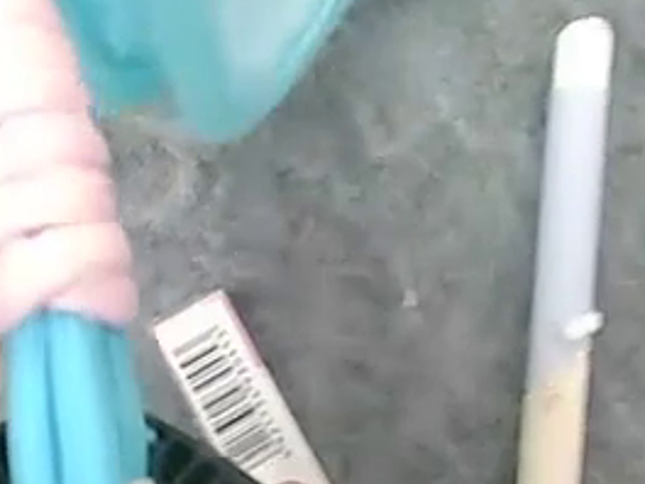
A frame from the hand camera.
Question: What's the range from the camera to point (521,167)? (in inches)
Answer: 9.9 in.

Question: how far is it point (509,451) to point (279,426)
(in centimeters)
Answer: 5.9 cm.

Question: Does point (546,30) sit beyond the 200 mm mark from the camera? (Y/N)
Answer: Y.

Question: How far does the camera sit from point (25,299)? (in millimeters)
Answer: 111 mm.

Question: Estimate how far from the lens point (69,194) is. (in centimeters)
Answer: 11.4 cm.

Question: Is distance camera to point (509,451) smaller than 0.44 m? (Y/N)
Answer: Y.

